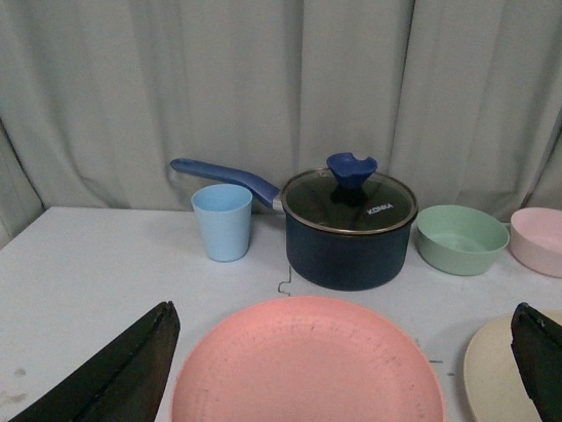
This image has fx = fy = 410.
### Which of these two is further from the camera: the spot at [474, 281], the spot at [441, 330]?
the spot at [474, 281]

### need distance the spot at [239, 191] to the spot at [233, 377]
Give it in centimeters.
24.8 cm

### Judging by depth only, is the spot at [346, 145] nearer to the viewer than the spot at [162, 381]? (yes/no)
no

### If I'm looking through this camera, how far away is the spot at [233, 377]? Give it in centimeters.
38.1 cm

